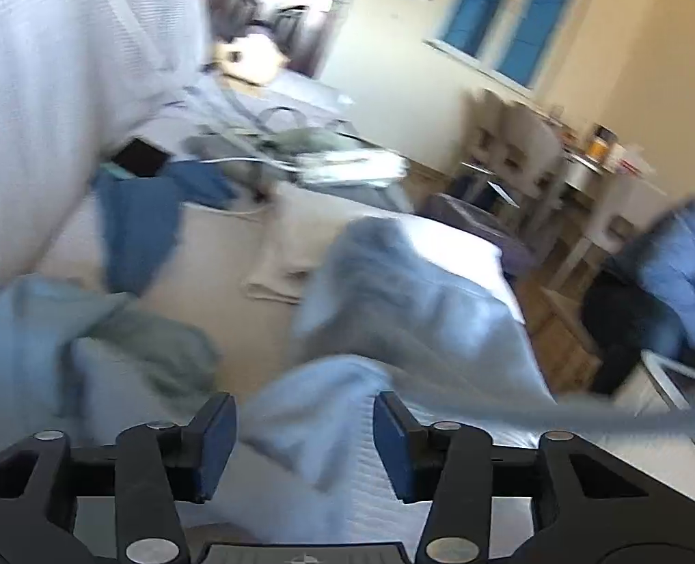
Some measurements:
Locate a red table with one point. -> This image doesn't seem to have a red table in it.
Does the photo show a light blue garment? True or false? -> True
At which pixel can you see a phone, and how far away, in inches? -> <139, 159>, 26 inches
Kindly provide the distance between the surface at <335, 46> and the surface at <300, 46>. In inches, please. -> 10 inches
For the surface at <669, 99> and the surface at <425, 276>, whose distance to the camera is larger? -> The surface at <669, 99>
